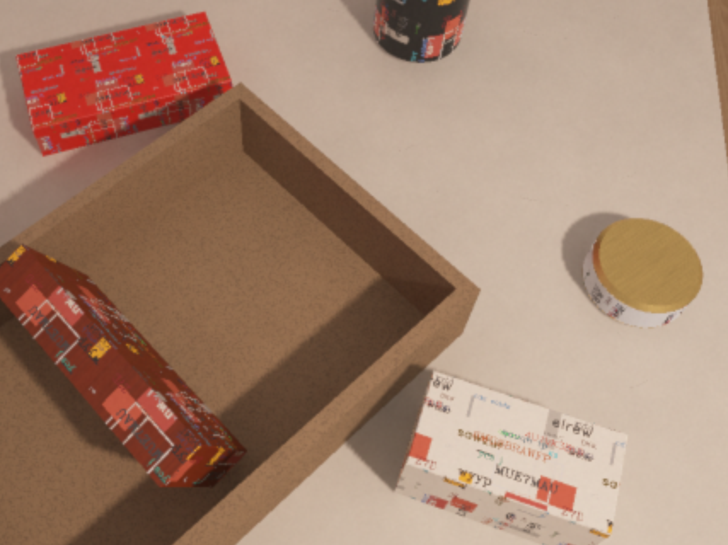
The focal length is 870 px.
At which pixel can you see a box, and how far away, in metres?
(121, 82), 0.737 metres

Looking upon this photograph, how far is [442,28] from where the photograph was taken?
2.559 feet

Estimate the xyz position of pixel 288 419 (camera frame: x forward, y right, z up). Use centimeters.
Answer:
(64.3, -5.6, -10.9)

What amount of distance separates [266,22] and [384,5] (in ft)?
0.41

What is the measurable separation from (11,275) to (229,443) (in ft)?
0.62

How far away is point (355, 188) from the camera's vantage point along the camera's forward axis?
659 mm

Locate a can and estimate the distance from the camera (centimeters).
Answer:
[641,273], 68.9 centimeters

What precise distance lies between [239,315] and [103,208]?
0.14 m

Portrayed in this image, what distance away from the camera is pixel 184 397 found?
59.6 centimetres

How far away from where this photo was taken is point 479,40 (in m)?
0.84

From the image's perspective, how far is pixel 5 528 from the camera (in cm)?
58.9

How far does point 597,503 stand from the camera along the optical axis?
0.56 metres

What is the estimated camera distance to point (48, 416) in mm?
629

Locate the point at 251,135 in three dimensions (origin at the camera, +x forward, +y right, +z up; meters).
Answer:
(0.721, -0.095, 0.115)

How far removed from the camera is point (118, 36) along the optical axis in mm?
762
